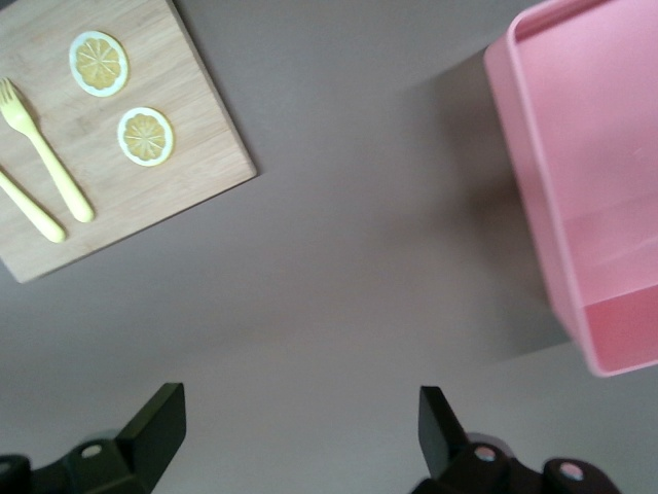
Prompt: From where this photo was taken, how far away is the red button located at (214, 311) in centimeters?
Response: Red button not found.

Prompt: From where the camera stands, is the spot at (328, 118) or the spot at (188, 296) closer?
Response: The spot at (328, 118).

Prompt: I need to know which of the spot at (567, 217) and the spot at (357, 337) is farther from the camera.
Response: The spot at (357, 337).

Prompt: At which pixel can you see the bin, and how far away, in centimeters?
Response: (586, 184), 40.5 cm

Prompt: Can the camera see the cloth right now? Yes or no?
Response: No.

